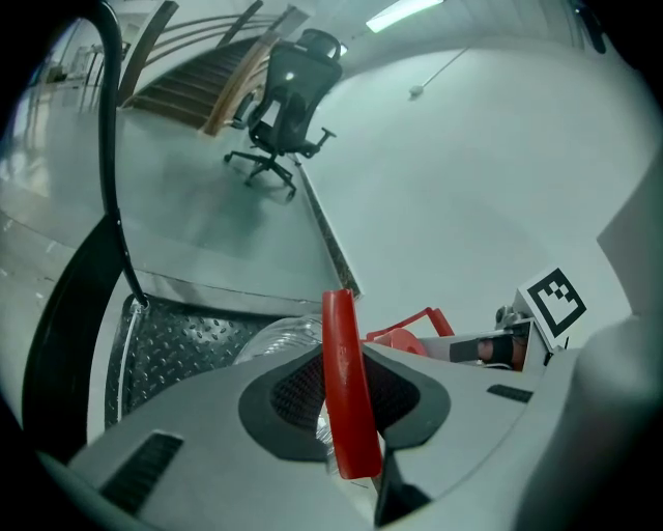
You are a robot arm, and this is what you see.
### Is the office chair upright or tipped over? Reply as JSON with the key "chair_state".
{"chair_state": "upright"}

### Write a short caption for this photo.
Gripper holding a red object indoors

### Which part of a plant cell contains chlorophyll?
The chloroplasts

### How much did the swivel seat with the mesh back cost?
The photo doesn't show what the seat cost, so I can't tell.

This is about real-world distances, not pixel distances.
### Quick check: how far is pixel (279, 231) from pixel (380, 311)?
26.5 inches

